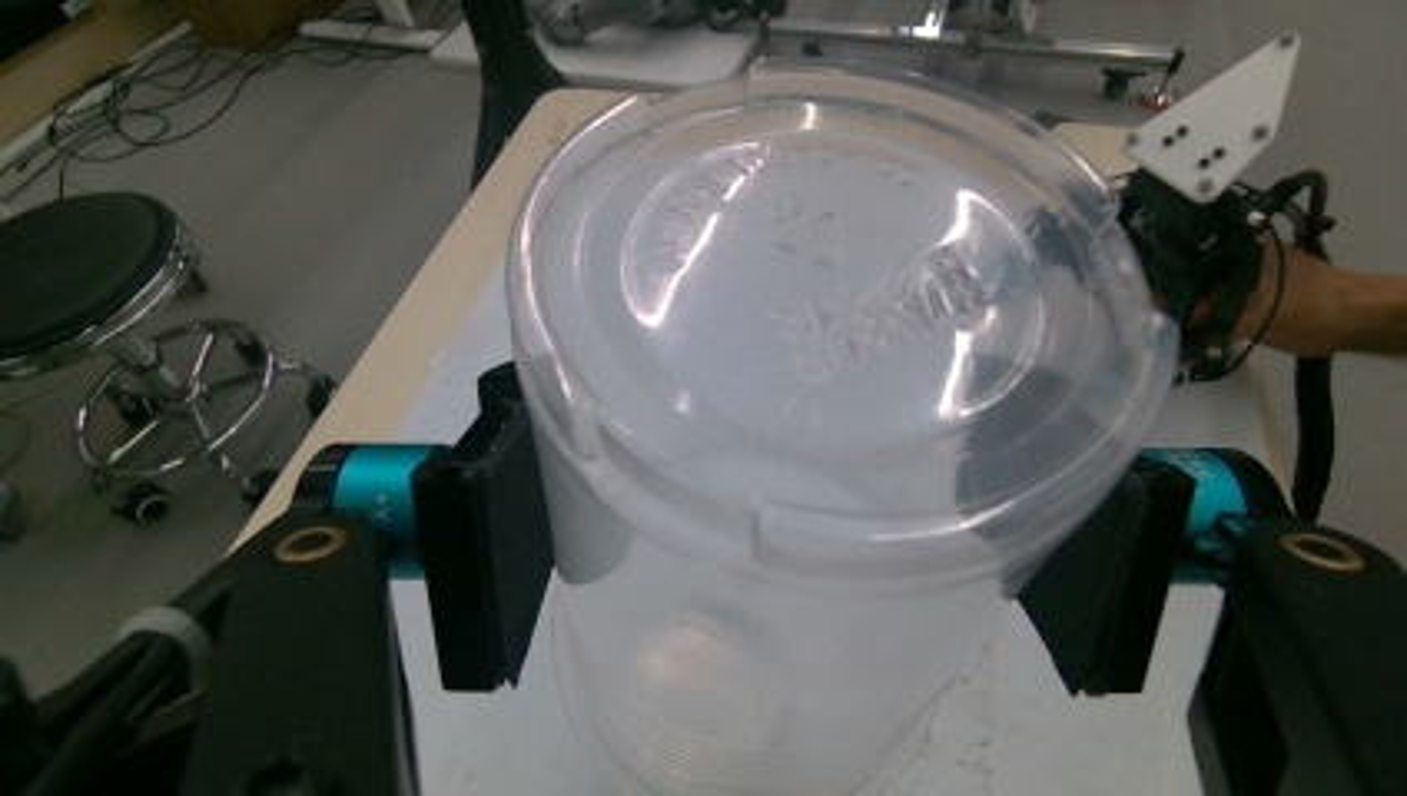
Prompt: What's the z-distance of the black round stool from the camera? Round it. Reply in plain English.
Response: The camera is 89 cm from the black round stool.

